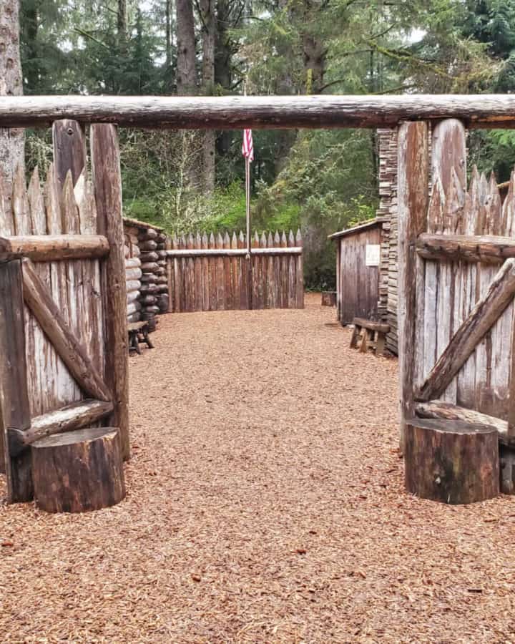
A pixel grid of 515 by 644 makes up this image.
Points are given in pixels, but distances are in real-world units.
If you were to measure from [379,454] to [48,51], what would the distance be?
22.4m

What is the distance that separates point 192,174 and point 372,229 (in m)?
12.3

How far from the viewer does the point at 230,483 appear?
497 centimetres

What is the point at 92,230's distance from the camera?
5090 mm

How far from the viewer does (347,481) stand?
499 centimetres

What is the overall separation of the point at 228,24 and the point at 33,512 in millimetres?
26470

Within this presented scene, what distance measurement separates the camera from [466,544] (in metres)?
3.81

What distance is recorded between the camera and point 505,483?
4504mm

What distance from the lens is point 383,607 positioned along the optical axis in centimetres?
312

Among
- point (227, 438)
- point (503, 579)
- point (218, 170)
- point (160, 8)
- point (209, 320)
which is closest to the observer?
point (503, 579)

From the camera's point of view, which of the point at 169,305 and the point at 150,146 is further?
the point at 150,146

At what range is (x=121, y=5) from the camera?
28438mm

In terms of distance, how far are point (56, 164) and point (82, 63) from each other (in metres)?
22.5

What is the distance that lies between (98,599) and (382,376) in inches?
252

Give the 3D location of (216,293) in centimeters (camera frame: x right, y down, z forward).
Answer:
(-104, -72, 1645)

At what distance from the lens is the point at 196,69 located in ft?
87.8

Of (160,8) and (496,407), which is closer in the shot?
(496,407)

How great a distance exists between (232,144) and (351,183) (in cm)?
809

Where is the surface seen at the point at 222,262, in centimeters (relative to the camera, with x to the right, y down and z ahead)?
(-87, -150, 1633)

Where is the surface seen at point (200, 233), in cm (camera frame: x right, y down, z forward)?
(-183, -285, 2095)

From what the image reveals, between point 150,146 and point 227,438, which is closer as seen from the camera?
point 227,438

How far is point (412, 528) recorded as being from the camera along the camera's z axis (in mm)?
4055

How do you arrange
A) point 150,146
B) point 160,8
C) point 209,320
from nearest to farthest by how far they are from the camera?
point 209,320 → point 150,146 → point 160,8
